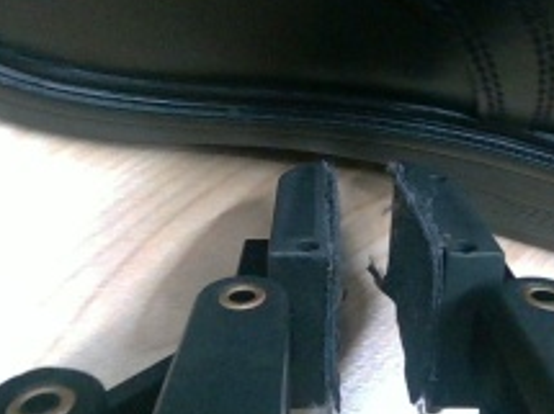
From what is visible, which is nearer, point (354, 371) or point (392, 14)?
point (392, 14)

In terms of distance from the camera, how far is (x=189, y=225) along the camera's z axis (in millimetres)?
122

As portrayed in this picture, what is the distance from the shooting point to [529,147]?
0.336 ft

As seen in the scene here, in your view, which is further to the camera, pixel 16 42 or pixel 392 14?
pixel 16 42

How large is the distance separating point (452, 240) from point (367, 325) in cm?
3.7

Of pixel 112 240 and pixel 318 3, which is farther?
pixel 112 240

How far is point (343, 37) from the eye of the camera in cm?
9.0

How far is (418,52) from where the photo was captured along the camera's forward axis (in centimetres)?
8.9

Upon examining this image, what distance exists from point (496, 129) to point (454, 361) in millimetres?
46

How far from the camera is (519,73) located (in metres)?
0.087

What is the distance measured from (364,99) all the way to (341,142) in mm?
12

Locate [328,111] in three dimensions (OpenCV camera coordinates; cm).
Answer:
(1.0, -1.8, 10.6)

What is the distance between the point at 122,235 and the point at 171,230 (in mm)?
10

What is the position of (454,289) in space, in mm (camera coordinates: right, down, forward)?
(24, 11, 74)

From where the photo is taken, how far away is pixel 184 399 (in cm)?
5.7

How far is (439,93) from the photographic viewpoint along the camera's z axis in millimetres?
96

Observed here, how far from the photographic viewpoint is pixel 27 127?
0.127 metres

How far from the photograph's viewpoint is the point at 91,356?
110 millimetres

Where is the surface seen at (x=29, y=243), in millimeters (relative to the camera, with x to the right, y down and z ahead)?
(-50, 7, 118)
